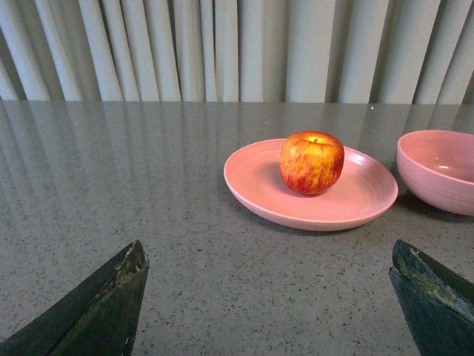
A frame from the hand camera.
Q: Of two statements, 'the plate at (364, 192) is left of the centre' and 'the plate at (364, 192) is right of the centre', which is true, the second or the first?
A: the second
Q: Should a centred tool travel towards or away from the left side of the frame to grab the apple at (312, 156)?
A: away from
